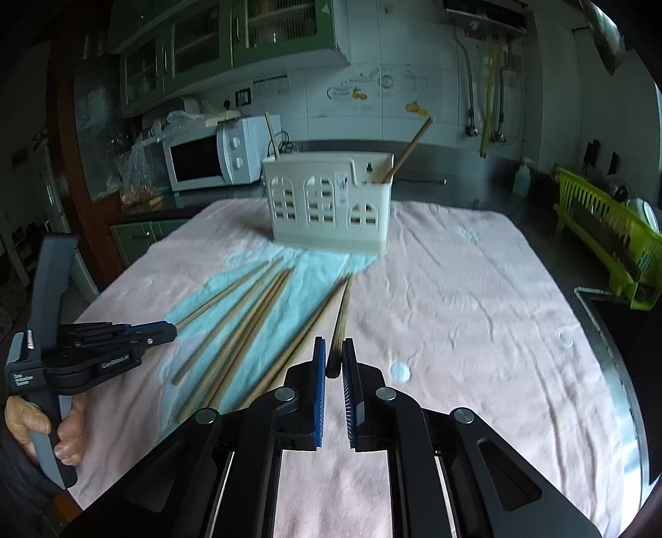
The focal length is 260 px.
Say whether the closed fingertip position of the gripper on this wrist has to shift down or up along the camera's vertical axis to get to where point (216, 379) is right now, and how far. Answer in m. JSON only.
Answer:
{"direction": "down", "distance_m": 0.057}

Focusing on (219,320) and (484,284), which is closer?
(219,320)

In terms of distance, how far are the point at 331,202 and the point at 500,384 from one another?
1.016 ft

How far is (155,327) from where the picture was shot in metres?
0.198

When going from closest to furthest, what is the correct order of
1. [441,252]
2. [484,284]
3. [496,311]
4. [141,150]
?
[496,311]
[484,284]
[441,252]
[141,150]

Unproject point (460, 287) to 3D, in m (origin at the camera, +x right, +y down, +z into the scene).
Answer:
(0.172, 0.008, 0.307)

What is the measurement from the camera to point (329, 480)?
0.142 metres

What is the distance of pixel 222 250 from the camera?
41.7cm

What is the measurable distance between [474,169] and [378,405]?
3.817 feet

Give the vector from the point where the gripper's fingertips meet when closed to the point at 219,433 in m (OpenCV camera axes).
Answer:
(-0.032, 0.006, -0.072)

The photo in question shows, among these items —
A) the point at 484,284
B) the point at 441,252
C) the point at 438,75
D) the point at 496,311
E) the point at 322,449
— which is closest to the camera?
the point at 322,449

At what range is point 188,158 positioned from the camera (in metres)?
0.815

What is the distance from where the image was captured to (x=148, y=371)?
215 millimetres

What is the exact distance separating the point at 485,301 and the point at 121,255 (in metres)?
1.460

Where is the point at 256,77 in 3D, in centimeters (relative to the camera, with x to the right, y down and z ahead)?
(-33.9, -94.7, 86.3)

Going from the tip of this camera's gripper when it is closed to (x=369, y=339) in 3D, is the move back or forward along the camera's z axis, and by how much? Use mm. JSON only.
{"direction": "forward", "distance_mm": 122}

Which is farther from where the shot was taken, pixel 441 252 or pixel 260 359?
pixel 441 252

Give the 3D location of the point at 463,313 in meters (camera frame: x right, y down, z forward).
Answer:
(0.156, 0.037, 0.268)

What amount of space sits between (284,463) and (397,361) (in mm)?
137

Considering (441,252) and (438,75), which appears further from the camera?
(438,75)

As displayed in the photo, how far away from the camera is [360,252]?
38.4 cm

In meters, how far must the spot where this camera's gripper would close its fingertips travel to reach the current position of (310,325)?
0.143

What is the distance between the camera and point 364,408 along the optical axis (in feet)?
0.230

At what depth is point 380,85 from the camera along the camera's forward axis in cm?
81.3

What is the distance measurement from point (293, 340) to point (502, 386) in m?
0.216

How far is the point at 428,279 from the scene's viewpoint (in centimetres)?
32.5

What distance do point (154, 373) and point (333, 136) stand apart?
1.093 meters
